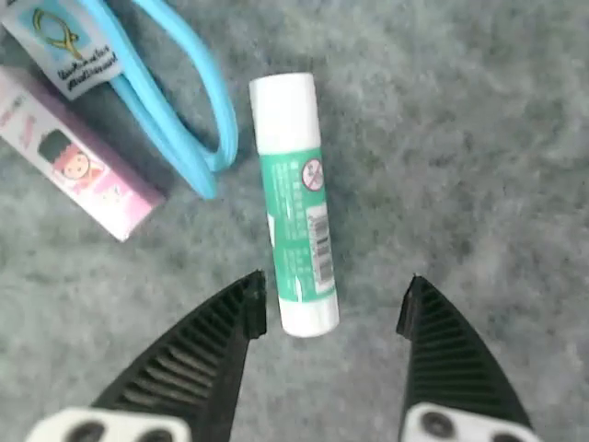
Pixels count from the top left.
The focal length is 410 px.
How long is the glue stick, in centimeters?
I'd say 8.5 cm.
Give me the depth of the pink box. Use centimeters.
Looks like 13.2 cm.
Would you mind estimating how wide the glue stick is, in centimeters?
That'd be about 2.0 cm.
